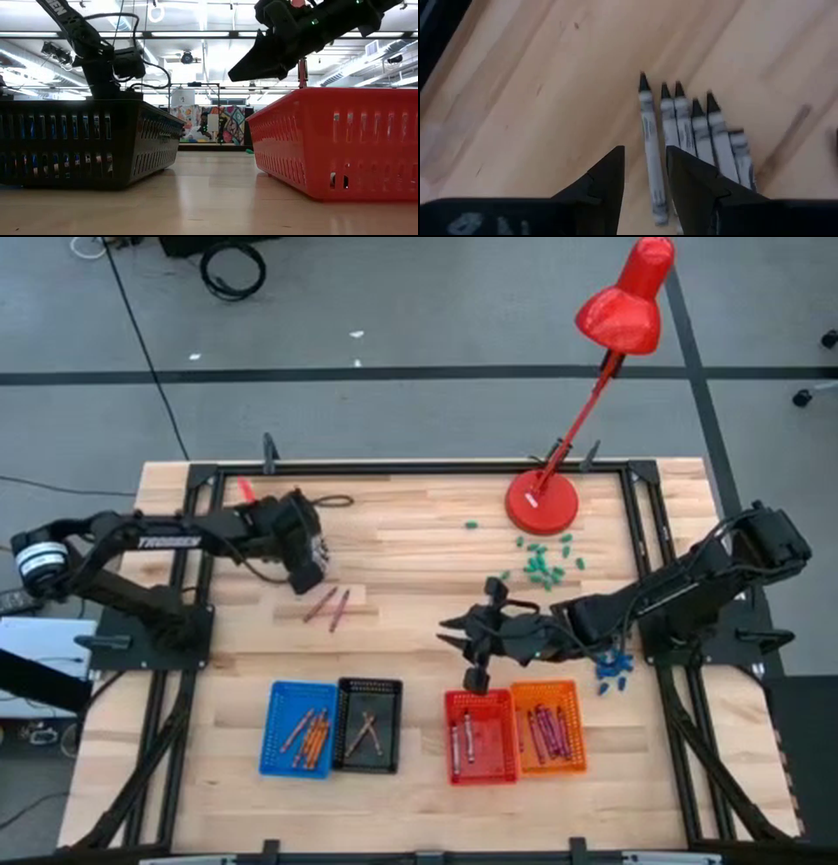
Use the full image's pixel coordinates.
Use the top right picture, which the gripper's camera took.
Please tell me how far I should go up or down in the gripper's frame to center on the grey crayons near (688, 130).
up: 0.007 meters
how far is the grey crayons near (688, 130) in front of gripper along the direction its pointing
about 0.016 meters
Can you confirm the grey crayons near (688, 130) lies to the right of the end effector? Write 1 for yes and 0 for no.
1
